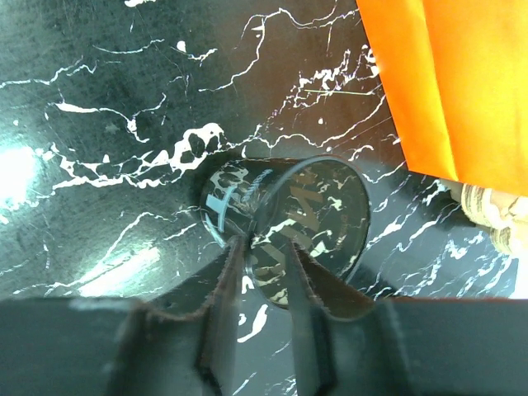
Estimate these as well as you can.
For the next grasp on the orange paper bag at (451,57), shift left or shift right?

Right

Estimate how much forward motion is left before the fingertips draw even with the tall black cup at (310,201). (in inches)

2.2 inches

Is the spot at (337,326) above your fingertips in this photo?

No

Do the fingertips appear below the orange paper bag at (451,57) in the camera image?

Yes

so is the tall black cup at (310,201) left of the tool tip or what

No

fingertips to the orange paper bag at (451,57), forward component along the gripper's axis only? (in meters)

0.146 meters

